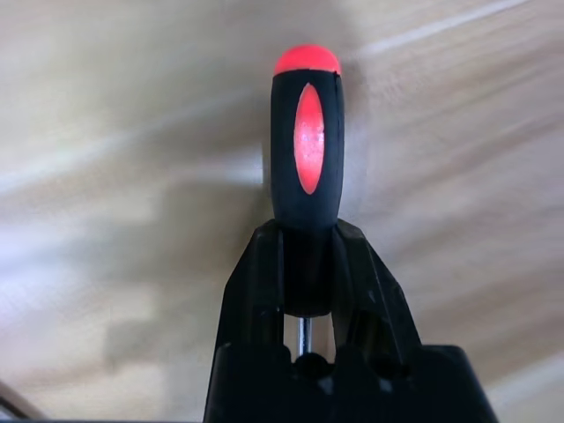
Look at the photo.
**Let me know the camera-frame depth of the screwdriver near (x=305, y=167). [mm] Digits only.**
102

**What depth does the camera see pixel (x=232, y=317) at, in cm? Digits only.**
8.1

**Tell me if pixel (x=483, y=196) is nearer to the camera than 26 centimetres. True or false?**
True.

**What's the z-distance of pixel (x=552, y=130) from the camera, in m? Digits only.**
0.133

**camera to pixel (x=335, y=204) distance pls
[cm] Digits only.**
10.7

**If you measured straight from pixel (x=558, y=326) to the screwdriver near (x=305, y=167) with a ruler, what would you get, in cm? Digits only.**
11.9

